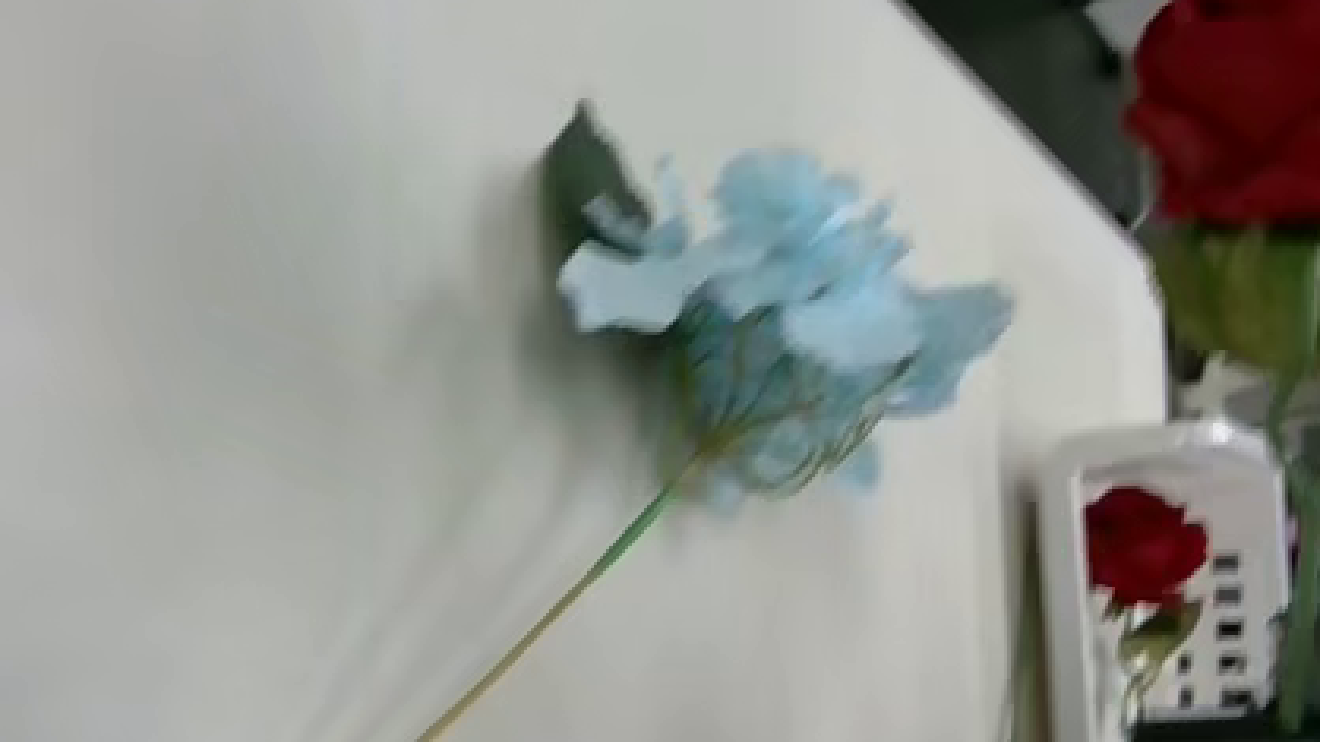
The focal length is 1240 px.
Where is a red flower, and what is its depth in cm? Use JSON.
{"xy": [1138, 547], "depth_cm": 77.2}
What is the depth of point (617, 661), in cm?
41.6
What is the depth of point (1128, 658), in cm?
85.8
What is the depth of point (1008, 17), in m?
3.078
